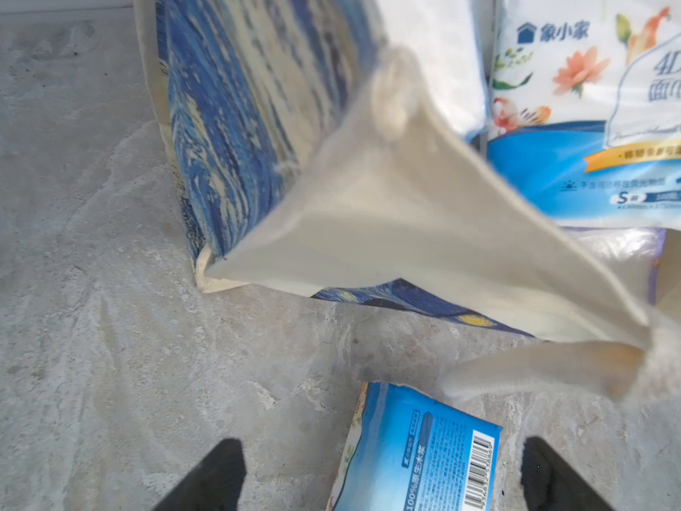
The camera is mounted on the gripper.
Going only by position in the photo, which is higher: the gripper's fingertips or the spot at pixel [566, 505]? the gripper's fingertips
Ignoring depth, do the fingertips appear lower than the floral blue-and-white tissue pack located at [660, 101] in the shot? yes
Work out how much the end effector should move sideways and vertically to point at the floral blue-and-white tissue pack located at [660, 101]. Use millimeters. 98 mm right / 73 mm up
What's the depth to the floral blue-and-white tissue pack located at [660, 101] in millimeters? 129 mm
